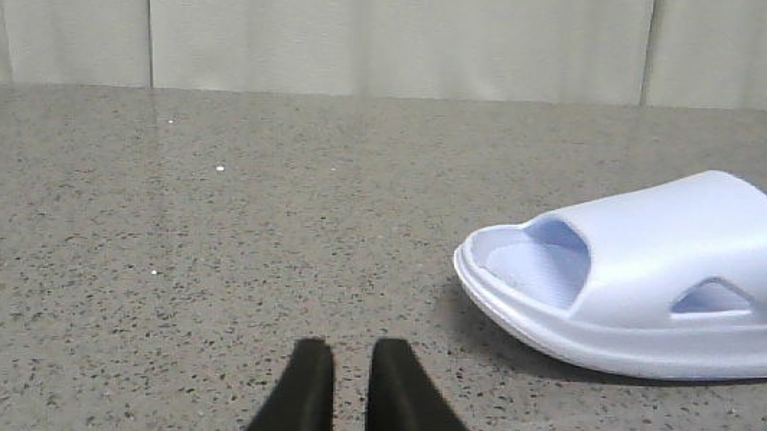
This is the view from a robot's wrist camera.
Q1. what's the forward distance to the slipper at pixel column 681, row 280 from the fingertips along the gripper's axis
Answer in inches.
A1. Close to 5.3in.

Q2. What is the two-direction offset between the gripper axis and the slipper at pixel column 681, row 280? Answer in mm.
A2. Move 122mm right and 52mm down.

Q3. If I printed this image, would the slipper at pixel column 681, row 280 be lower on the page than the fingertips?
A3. No.

